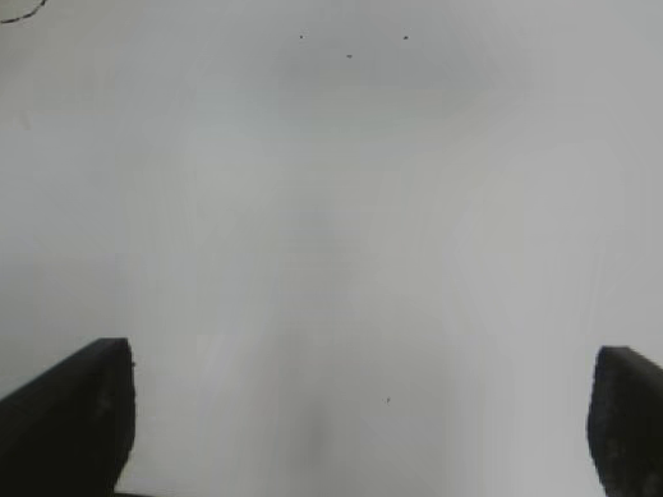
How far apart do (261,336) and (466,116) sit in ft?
0.578

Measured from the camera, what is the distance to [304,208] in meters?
0.372

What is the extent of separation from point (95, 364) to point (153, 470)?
24.1 centimetres

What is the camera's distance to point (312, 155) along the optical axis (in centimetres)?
38.3

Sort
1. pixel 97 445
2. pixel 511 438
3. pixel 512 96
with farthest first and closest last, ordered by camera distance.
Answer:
pixel 512 96
pixel 511 438
pixel 97 445

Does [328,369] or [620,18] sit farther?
[620,18]

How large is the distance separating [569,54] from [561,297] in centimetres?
15.7

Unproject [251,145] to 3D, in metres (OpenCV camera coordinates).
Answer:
(-0.048, -0.061, 0.388)

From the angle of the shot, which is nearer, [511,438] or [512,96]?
[511,438]

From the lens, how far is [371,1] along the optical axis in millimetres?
419

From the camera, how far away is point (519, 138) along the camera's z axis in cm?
37.9

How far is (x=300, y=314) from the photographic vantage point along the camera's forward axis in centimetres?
35.0

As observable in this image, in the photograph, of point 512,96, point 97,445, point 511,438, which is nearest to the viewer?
point 97,445

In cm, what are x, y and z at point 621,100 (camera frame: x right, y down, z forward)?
(17.4, -8.9, 38.4)

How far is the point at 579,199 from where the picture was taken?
0.364 meters

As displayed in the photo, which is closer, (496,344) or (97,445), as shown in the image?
(97,445)

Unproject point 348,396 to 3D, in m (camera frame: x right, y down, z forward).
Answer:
(0.009, 0.074, 0.333)

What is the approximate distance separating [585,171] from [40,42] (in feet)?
1.129

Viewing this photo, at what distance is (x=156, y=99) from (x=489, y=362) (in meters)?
0.249

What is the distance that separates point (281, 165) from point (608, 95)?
7.91 inches

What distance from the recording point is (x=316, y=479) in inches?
12.59

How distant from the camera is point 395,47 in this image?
15.97 inches

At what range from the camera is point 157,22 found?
0.422m
